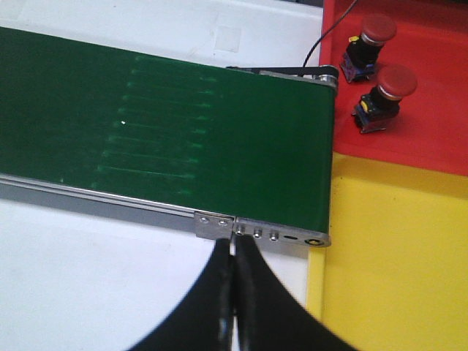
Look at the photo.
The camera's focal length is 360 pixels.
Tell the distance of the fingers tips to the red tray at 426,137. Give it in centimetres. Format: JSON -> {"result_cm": 37.9}
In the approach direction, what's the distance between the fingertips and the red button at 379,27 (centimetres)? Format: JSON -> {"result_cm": 31.7}
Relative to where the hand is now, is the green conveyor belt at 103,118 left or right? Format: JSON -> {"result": "left"}
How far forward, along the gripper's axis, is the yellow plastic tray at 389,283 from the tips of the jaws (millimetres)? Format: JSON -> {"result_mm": 186}
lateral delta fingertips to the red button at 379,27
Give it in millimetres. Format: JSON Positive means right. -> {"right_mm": 152}
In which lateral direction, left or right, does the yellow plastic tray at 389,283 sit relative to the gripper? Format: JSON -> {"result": "right"}
